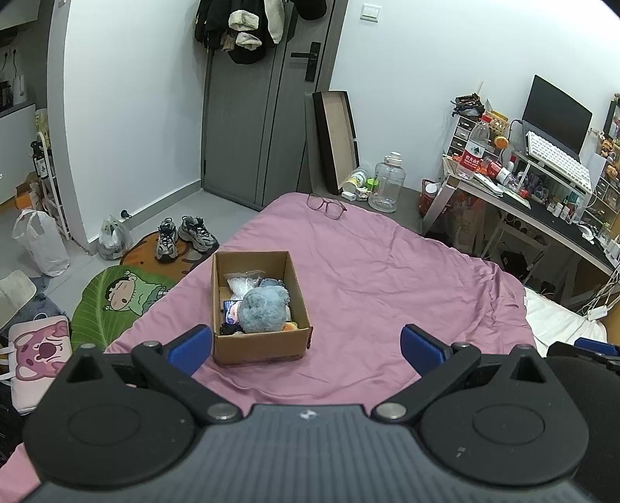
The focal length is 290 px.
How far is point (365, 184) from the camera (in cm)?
123.4
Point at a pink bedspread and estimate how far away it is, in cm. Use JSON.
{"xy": [369, 276], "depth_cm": 72.4}
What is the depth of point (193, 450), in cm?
4.4
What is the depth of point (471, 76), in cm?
92.9
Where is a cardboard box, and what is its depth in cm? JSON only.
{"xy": [237, 348], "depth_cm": 44.1}
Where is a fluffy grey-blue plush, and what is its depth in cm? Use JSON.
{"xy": [261, 311], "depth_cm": 46.9}
